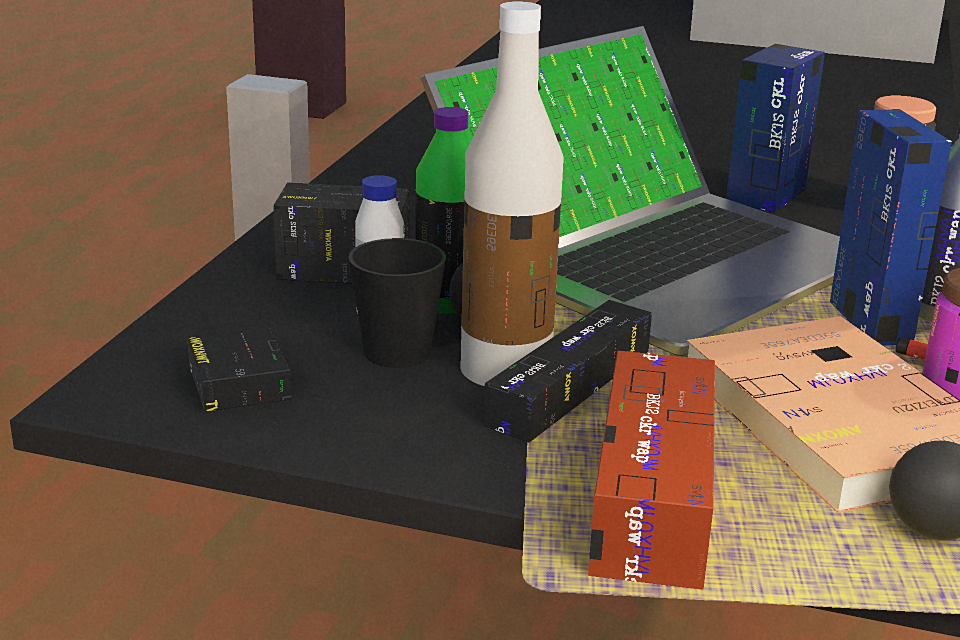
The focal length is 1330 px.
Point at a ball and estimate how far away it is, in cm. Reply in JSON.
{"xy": [928, 489], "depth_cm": 86.5}
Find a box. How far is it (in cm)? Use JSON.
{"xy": [889, 223], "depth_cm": 112.0}
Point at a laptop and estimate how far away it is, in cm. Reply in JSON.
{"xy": [647, 198], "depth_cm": 140.8}
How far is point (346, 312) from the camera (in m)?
1.197
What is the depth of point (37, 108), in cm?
385.4
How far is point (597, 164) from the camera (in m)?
1.375
